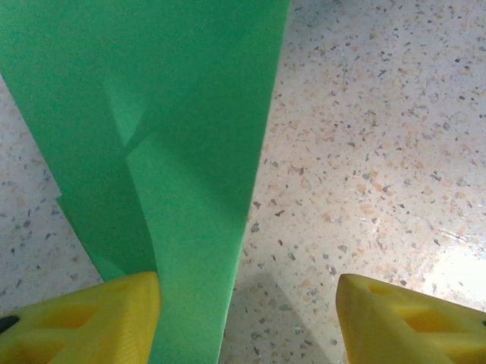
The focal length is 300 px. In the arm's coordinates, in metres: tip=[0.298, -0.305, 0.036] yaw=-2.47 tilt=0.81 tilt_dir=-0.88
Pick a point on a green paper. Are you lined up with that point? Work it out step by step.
Green paper: pixel (142, 98)
Where the gripper would land if lowered vertically: (248, 289)
Gap right in the picture ≈ -0.050 m
Gap up in the picture ≈ 0.085 m
Picture right, in the arm's axes = (cos(yaw), sin(yaw)) = (cos(-2.47), sin(-2.47)) = (-0.783, -0.622)
Picture up, in the arm's axes = (-sin(yaw), cos(yaw)) = (0.622, -0.783)
Move = gap right × picture right + gap up × picture up = -0.050 × (-0.783, -0.622) + 0.085 × (0.622, -0.783) = (0.092, -0.035) m
Target = tip + move = (0.298, -0.305) + (0.092, -0.035) = (0.390, -0.340) m
Length of the move = √(0.092² + (-0.035)²) = 0.098 m
Lined up (within 0.02 m)? 0.098 ≥ 0.02, so no
